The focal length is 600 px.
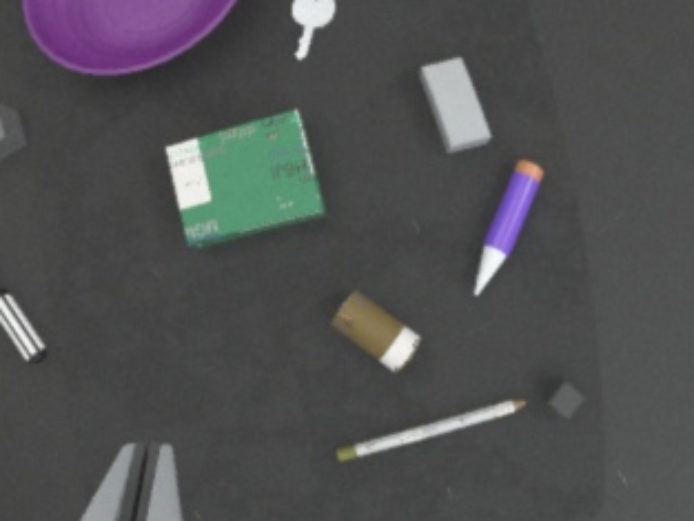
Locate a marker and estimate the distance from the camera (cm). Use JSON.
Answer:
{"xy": [508, 220], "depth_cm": 35.8}

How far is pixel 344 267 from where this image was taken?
37.9 cm

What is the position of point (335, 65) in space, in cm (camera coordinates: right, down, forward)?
(-0.4, -12.9, 38.7)

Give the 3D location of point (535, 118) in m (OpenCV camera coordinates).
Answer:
(0.124, -0.094, 0.377)

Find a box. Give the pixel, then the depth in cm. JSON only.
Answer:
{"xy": [245, 180], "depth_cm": 36.0}

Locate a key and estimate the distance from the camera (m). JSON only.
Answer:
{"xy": [311, 16], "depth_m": 0.386}

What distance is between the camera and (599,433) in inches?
14.34

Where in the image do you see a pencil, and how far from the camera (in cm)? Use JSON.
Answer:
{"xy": [429, 431], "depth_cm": 36.4}

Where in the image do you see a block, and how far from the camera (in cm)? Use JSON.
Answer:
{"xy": [564, 397], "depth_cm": 34.9}

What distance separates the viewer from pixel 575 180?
0.376 m

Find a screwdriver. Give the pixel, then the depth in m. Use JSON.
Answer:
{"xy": [7, 311], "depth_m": 0.378}

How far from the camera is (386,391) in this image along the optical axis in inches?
14.72

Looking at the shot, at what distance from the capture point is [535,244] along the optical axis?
0.373 m

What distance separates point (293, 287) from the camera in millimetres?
381

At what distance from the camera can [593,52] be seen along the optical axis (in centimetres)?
38.0

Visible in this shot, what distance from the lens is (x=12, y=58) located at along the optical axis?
1.330 feet
